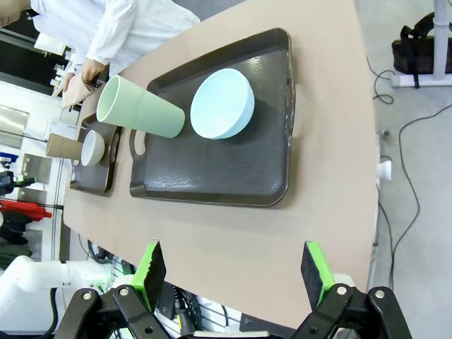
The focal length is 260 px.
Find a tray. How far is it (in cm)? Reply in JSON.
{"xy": [241, 169], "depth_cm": 39.7}
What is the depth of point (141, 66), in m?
0.712
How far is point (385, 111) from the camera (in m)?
1.032
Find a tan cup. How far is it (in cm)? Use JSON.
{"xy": [60, 146], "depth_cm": 77.0}
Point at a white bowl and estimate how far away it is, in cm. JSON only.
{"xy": [93, 150], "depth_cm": 68.2}
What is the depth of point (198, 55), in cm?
53.0
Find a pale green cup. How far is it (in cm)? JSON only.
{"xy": [126, 105], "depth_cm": 39.6}
